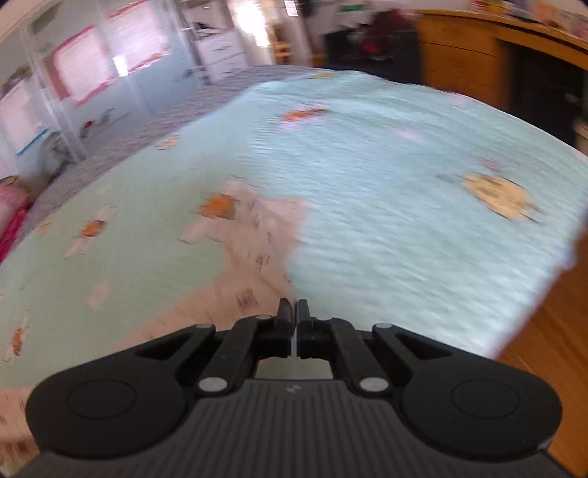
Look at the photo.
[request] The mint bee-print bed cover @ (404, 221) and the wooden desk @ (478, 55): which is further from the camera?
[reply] The wooden desk.
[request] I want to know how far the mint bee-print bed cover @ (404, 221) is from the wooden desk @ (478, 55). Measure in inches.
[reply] 43.1 inches.
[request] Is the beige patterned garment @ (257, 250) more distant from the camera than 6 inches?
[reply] Yes.
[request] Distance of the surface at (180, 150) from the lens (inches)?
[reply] 24.8 inches.
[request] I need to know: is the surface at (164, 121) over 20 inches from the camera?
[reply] Yes.
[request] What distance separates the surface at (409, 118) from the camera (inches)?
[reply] 17.1 inches.
